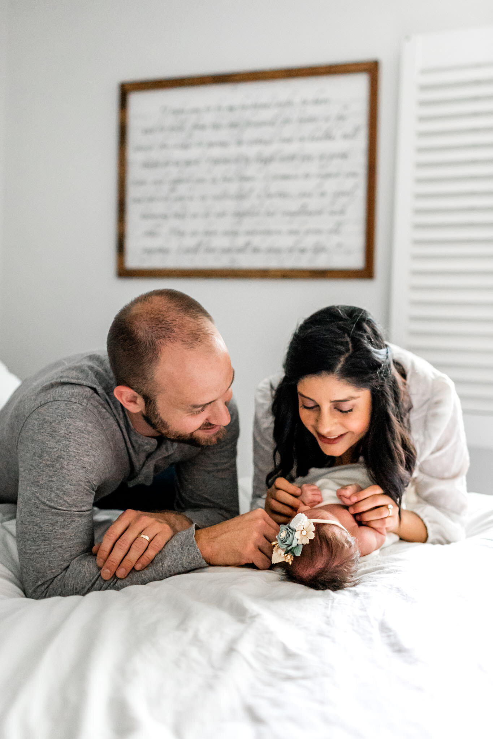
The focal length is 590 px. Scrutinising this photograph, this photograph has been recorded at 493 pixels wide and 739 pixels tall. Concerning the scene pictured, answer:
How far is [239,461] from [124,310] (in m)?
1.29

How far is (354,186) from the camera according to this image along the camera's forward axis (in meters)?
2.25

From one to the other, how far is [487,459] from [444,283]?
655mm

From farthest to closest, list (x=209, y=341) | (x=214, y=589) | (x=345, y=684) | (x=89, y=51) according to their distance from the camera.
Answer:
1. (x=89, y=51)
2. (x=209, y=341)
3. (x=214, y=589)
4. (x=345, y=684)

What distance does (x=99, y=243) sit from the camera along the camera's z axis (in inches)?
103

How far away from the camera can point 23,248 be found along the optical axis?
8.93 ft

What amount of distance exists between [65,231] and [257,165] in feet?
3.04

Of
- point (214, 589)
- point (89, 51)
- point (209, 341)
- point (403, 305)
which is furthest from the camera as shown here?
point (89, 51)

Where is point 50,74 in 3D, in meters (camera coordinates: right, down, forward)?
(-0.88, -1.32, 2.65)

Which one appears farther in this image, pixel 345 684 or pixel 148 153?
pixel 148 153

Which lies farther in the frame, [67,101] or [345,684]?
[67,101]

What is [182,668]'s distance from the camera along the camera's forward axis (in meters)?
0.79

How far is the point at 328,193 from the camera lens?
228 centimetres

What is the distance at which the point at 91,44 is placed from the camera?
8.45 ft

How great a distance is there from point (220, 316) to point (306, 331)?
107 centimetres

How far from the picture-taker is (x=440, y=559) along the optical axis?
126 centimetres

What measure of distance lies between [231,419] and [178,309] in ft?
1.34

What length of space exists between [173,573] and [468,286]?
4.85 ft

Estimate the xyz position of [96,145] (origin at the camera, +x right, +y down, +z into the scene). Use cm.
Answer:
(-66, -98, 259)

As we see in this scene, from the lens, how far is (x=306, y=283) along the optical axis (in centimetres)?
233

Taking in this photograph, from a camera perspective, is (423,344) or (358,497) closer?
(358,497)

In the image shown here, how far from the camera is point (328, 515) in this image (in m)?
1.29

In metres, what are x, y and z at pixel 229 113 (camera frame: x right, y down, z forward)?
(-0.07, -1.04, 2.38)
